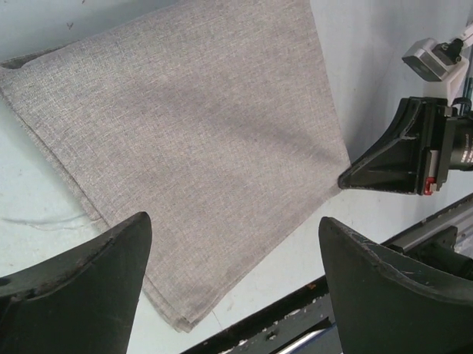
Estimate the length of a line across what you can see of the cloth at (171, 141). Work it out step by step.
Actual size ~ 24.8 cm
Endpoints: (83, 205), (317, 36)
Size in the image = sqrt((317 - 83)**2 + (205 - 36)**2) = 289 px
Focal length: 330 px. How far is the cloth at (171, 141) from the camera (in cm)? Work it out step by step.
Distance = focal length * actual size / size in the image = 330 * 24.8 / 289 = 28.3 cm
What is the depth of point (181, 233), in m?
0.290
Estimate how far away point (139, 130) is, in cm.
24.8
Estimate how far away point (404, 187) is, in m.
0.360
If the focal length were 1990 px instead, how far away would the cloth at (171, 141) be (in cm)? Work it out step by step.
Distance = focal length * actual size / size in the image = 1990 * 24.8 / 289 = 170.8 cm
